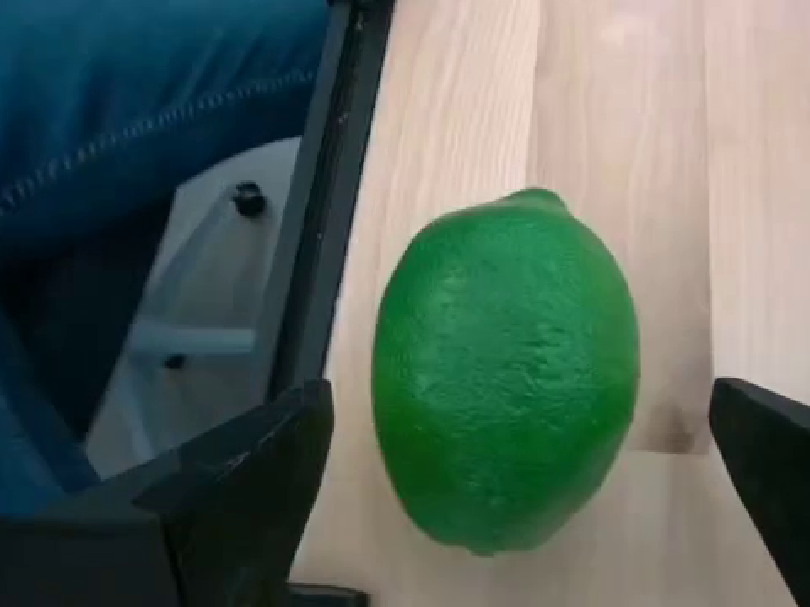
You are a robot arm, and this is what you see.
Before grasping the green lime at x=505, y=356, what lateral and vertical alignment move is needed? Round it. Use a full sentence. The in-plane displacement between the gripper axis and the green lime at x=505, y=356 amounts to 0 centimeters to the left and 2 centimeters up.
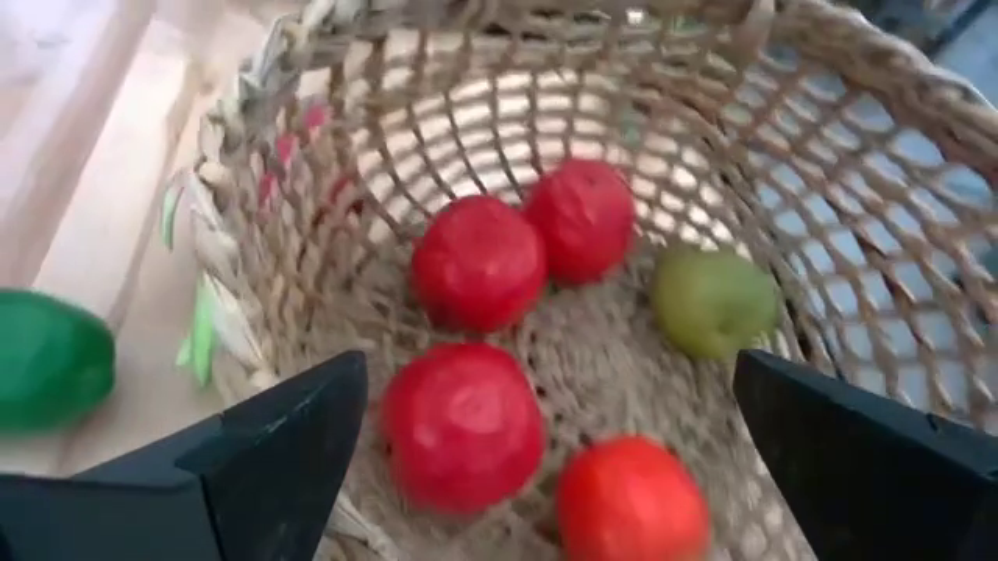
Before grasping the basket at x=802, y=147, what lateral and vertical alignment move is needed? Round it. Use a full sentence. The in-plane displacement between the gripper axis and the basket at x=802, y=147 amounts to 15 centimeters to the right and 3 centimeters up.
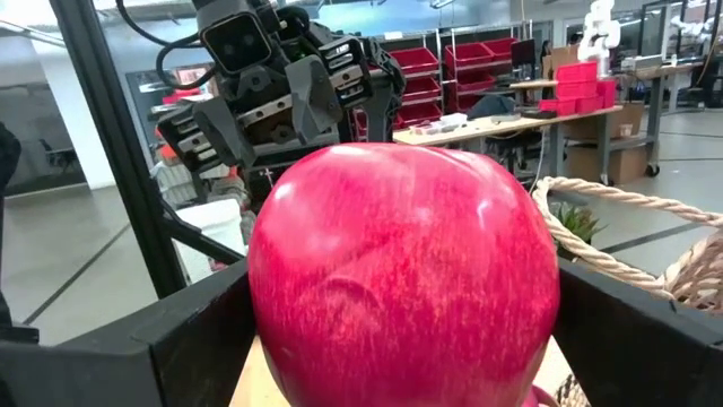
Before grasping the basket at x=689, y=284, what lateral and vertical alignment move is needed? Round it. Use a full sentence. The in-plane displacement between the gripper axis and the basket at x=689, y=284 amounts to 24 centimeters to the right and 10 centimeters down.
